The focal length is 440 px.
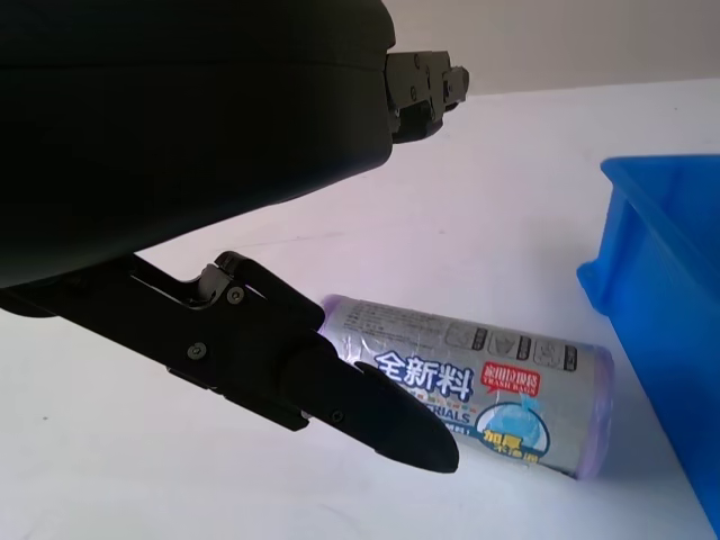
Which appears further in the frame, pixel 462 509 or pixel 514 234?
pixel 514 234

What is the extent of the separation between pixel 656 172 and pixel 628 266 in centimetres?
5.2

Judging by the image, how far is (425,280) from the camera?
0.297 metres

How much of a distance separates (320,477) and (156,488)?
0.255 feet

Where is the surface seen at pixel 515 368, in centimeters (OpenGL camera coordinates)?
(6.1, -4.0, -17.3)

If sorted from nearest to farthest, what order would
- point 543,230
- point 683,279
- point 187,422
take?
1. point 683,279
2. point 187,422
3. point 543,230

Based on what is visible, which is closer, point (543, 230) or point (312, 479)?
point (312, 479)

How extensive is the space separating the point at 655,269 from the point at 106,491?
0.265m

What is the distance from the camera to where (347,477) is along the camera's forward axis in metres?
0.192

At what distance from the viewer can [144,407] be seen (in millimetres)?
243

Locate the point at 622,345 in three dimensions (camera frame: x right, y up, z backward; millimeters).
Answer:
(135, -41, -223)

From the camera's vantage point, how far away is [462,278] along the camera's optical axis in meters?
0.293

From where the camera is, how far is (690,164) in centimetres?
21.4

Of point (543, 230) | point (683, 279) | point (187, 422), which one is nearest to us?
point (683, 279)

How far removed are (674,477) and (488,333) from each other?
0.087m

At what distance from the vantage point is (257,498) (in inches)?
7.52

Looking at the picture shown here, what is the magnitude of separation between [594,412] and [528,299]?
4.69 inches

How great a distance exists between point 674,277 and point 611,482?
8.3 centimetres

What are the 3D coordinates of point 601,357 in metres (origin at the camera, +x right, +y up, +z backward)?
(0.091, -0.034, -0.164)

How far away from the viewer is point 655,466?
17.4cm

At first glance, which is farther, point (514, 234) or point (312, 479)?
point (514, 234)

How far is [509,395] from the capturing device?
170mm

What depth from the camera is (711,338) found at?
0.471ft
